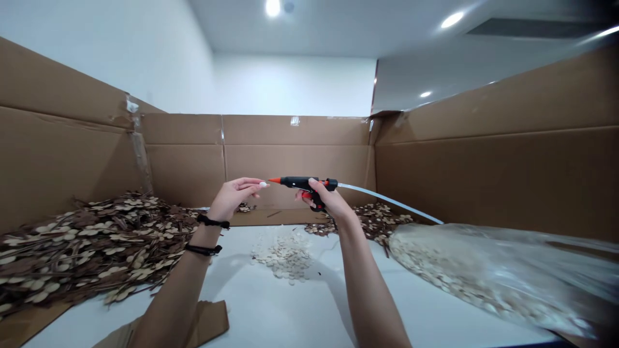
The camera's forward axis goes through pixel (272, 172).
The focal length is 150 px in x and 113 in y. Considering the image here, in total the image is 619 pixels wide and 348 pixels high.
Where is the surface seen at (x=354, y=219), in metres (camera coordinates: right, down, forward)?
(0.145, 0.110, 0.269)

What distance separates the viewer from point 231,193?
28.4 cm

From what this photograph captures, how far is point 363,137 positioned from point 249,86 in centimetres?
152.8

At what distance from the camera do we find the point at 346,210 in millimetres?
270

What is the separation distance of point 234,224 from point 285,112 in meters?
1.68

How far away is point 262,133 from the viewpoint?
712 mm

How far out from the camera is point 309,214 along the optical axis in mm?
714

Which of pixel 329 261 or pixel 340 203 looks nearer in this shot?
pixel 340 203

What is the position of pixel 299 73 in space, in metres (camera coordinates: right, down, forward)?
(0.280, -1.377, 1.575)

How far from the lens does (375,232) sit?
561 mm

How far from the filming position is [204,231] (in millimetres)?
242

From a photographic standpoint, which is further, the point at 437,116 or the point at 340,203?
the point at 437,116

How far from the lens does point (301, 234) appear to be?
0.56 meters

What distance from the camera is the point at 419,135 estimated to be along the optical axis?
0.54 m

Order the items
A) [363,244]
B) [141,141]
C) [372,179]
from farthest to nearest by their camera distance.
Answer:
[372,179], [141,141], [363,244]

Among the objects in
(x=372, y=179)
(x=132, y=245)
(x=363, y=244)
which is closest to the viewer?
(x=363, y=244)

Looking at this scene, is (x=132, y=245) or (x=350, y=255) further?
(x=132, y=245)

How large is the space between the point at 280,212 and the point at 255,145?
45.1 cm

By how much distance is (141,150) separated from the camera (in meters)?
0.67

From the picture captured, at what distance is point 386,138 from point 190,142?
35.57 inches

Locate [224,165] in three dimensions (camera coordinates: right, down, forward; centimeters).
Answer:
(-23.6, -4.5, 73.8)

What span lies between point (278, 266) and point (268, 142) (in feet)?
2.02

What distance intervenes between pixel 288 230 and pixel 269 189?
12.96 inches
